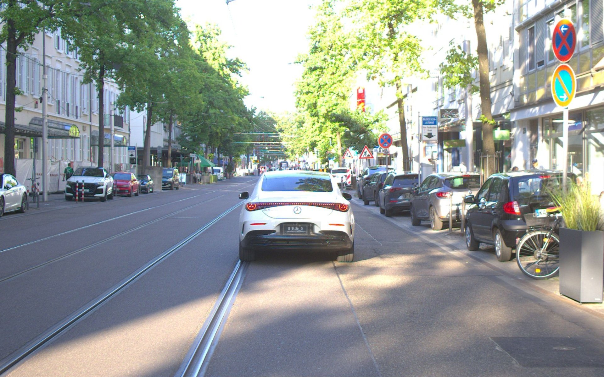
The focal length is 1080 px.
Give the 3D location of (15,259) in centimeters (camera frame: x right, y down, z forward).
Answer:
(-463, 120, 1757)

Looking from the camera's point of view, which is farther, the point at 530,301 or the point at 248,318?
the point at 530,301

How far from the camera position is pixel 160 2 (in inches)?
1576

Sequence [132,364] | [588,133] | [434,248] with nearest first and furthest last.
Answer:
[132,364]
[434,248]
[588,133]

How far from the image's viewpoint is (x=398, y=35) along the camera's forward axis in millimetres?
42886

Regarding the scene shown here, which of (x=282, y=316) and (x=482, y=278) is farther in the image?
(x=482, y=278)

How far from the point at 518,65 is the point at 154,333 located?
33.4m

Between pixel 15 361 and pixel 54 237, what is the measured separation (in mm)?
15339

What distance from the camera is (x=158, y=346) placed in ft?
29.3

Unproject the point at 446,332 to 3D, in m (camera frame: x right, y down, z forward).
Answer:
(1.37, 1.38, 10.12)

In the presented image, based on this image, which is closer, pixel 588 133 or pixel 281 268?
pixel 281 268

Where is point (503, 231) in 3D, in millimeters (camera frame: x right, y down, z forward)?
(3453, 796, 18308)

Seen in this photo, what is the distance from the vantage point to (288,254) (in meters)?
16.4

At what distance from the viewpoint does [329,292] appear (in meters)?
13.2

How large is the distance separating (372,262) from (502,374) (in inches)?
376

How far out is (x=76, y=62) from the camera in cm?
7133

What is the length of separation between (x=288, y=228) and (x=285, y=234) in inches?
8.5

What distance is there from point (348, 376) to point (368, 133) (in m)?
52.4

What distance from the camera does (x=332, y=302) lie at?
1209cm

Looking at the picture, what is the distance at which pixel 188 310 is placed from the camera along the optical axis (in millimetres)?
11245

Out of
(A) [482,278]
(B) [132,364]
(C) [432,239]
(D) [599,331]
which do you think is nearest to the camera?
(B) [132,364]

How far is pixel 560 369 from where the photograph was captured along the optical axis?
8.35 meters

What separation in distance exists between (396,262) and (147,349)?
918 centimetres
